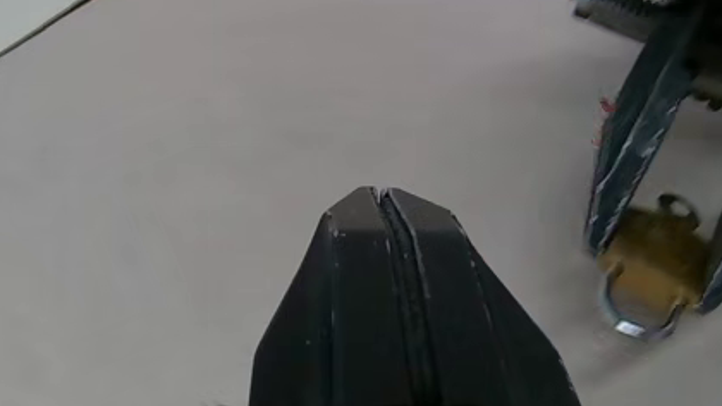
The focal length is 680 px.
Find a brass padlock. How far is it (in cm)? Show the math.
Location: (652, 262)
Edges: (654, 210), (654, 338)
Size in pixels = 338 − 210 = 128 px
True size ≈ 3.1 cm
Depth = focal length × true size ÷ size in pixels = 680 × 3.1 ÷ 128 = 16.5 cm
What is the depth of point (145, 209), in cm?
20.9
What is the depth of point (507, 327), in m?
0.067
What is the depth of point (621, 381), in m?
0.162
